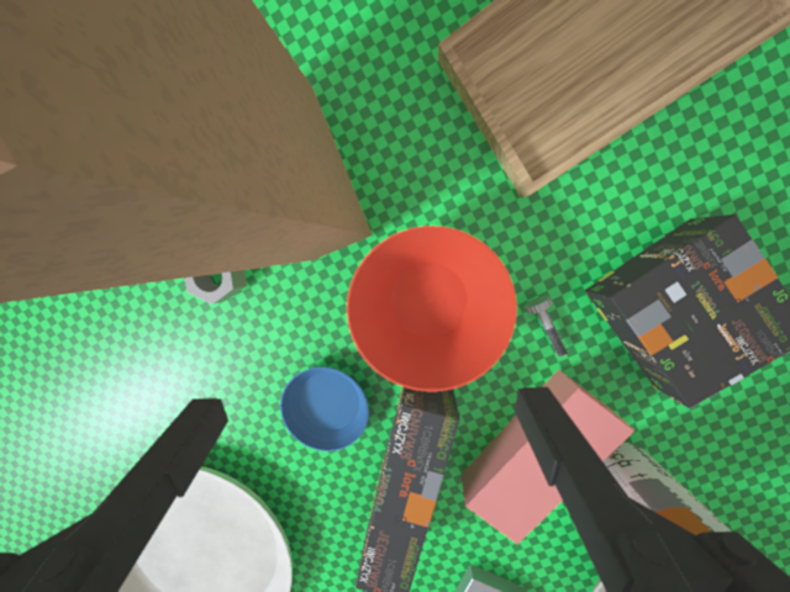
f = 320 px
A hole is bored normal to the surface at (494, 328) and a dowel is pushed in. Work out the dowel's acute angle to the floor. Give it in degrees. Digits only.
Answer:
28
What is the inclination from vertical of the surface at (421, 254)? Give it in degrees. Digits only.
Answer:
31
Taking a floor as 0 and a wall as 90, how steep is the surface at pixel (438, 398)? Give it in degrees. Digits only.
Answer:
90
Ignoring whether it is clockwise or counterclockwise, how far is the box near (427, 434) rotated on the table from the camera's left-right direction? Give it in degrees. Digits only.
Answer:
77
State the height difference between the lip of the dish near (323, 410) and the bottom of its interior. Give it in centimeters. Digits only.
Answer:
1.5
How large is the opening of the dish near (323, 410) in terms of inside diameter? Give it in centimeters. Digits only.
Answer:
7.1
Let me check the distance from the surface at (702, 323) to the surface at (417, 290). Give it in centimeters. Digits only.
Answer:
19.0
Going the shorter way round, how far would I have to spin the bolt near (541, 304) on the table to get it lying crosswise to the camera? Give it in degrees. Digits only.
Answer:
61
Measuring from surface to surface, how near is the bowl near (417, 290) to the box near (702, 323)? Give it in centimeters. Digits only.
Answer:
6.6
